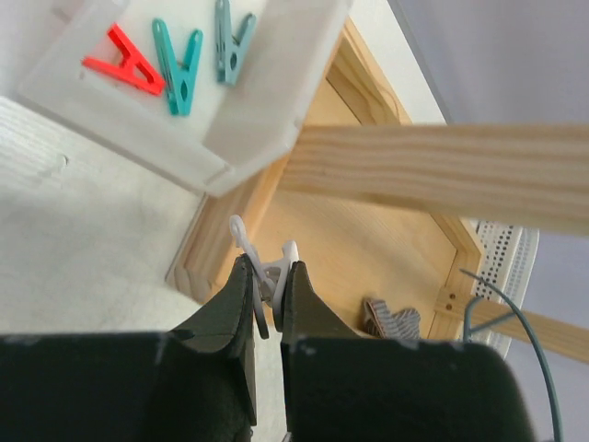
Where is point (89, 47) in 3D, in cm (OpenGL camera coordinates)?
(-8.5, 7.4, -15.0)

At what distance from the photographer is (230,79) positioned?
253 mm

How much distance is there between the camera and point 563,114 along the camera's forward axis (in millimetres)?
507

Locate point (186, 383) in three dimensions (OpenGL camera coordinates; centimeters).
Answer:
(-1.3, -1.9, -4.3)

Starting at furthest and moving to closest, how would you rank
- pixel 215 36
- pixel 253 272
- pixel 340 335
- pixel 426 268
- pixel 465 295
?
pixel 465 295 > pixel 426 268 > pixel 215 36 > pixel 253 272 > pixel 340 335

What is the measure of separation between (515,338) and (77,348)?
0.680 metres

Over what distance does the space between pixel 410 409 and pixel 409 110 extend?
0.494m

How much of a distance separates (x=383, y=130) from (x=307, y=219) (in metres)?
0.155

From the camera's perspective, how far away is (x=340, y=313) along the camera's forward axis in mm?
435

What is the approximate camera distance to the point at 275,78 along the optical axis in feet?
0.768

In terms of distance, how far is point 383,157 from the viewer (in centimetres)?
20.6

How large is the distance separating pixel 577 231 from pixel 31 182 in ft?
0.862

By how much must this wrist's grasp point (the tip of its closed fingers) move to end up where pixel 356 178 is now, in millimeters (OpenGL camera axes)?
(42, 45, -63)

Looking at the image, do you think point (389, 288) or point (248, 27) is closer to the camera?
point (248, 27)

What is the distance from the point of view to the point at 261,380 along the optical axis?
48 mm

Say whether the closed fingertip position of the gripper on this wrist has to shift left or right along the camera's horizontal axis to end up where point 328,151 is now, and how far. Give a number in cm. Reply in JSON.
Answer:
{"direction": "right", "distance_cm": 2.8}

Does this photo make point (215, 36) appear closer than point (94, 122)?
No

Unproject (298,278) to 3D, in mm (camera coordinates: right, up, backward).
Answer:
(2, -17, -118)

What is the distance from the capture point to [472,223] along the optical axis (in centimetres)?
75.3

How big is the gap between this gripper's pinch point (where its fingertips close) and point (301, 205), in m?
0.199

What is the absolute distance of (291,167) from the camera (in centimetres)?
25.0

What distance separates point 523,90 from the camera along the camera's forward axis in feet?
1.613

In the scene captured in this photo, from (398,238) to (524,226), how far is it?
13.61 inches

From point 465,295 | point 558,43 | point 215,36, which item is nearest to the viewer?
point 215,36

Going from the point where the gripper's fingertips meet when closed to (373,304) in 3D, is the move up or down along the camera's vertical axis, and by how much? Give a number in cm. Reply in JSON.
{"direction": "down", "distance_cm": 8.2}

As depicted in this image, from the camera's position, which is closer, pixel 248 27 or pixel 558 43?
pixel 248 27

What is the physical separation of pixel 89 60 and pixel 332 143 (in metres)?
0.145
